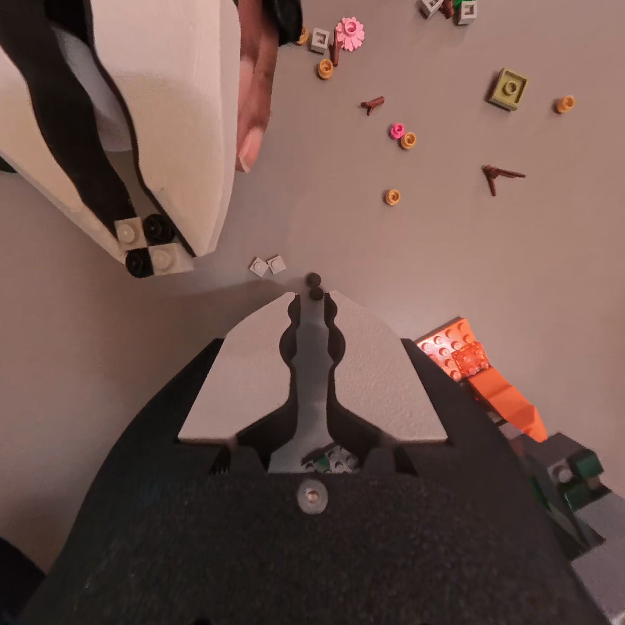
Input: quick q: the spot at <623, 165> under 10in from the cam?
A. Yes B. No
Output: A.
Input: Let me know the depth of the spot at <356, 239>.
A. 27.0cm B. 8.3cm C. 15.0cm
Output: C.
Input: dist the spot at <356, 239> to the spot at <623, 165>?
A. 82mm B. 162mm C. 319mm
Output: B.
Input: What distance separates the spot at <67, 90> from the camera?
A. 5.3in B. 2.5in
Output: B.
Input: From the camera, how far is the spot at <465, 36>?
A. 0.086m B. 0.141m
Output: B.
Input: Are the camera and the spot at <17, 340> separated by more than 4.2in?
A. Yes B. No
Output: A.
